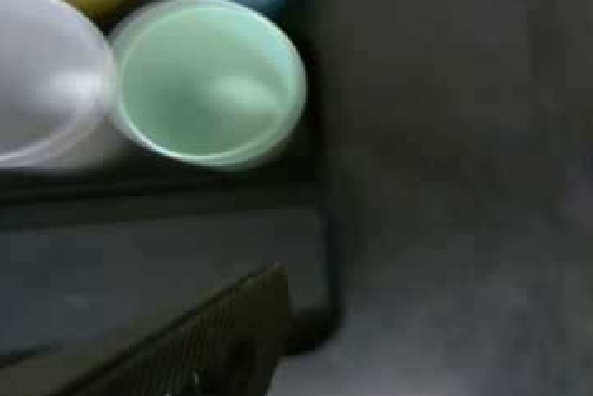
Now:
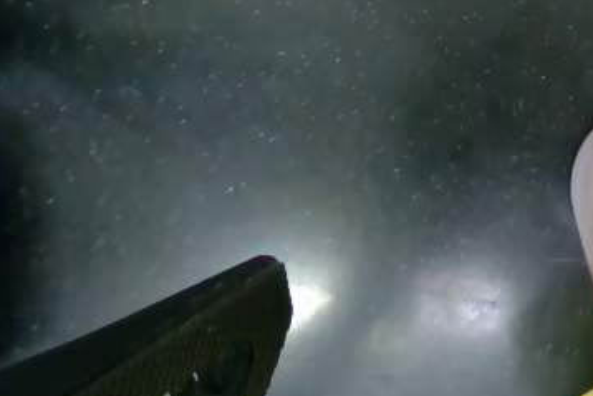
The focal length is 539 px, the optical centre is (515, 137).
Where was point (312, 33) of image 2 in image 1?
[481, 125]
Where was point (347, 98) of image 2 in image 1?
[500, 154]
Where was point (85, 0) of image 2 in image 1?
[379, 118]
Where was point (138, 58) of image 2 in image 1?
[405, 143]
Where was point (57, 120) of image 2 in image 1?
[369, 176]
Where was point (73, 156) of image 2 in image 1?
[378, 194]
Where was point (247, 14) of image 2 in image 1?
[451, 119]
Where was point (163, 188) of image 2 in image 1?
[421, 206]
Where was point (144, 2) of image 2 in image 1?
[405, 117]
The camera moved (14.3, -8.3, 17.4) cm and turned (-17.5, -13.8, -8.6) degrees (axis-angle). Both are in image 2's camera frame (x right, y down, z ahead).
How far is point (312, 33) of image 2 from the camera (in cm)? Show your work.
Same point in image 1: (481, 125)
Lens distortion: small
Corrected for the turn = (481, 125) rotated by (17.5, 13.8, 8.6) degrees = (630, -43)
Shift in x = 630 − 312 = 318 px
Pixels from centre = 630 − 515 = 115 px
Depth = (focal length × move right − pixels from centre × move ahead) ÷ shift = (539 × 14.3 − 115 × 17.4) ÷ 318 = (7707.7 − 2001) ÷ 318 = 5706.7 ÷ 318 = 17.9 cm
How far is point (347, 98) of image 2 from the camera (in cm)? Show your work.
Same point in image 1: (500, 154)
Lens distortion: small
Corrected for the turn = (500, 154) rotated by (17.5, 13.8, 8.6) degrees = (645, -9)
Shift in x = 645 − 347 = 298 px
Pixels from centre = 645 − 515 = 130 px
Depth = (focal length × move right − pixels from centre × move ahead) ÷ shift = (539 × 14.3 − 130 × 17.4) ÷ 298 = (7707.7 − 2262) ÷ 298 = 5445.7 ÷ 298 = 18.3 cm
